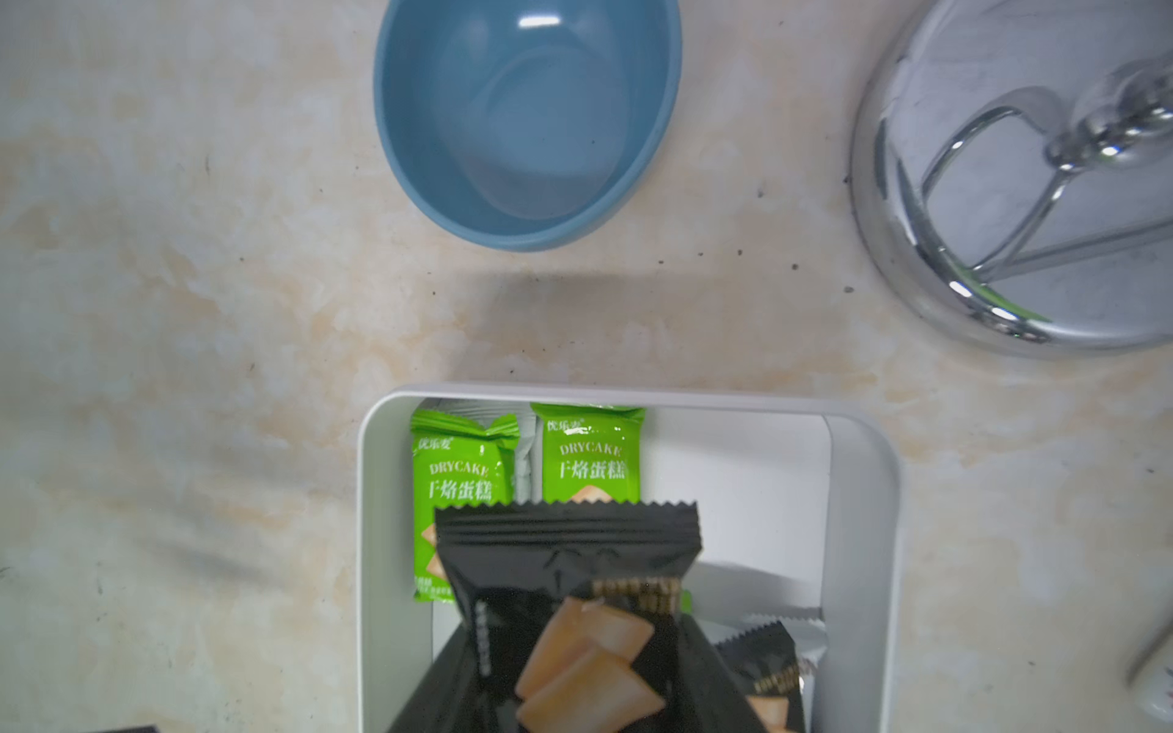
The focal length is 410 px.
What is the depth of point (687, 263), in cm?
18.1
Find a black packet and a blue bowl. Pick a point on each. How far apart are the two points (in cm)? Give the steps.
Black packet: at (759, 658), depth: about 15.6 cm
Blue bowl: at (527, 93), depth: about 18.7 cm
Offset across the image: about 23.9 cm
Depth offset = 18.7 - 15.6 = 3.1 cm
Total distance = sqrt(offset across the image^2 + depth offset^2) = sqrt(23.9^2 + 3.1^2) = 24.1 cm
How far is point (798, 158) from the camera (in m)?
0.171
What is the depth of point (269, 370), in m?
0.231
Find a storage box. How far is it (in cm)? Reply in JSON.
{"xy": [788, 469], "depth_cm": 17.8}
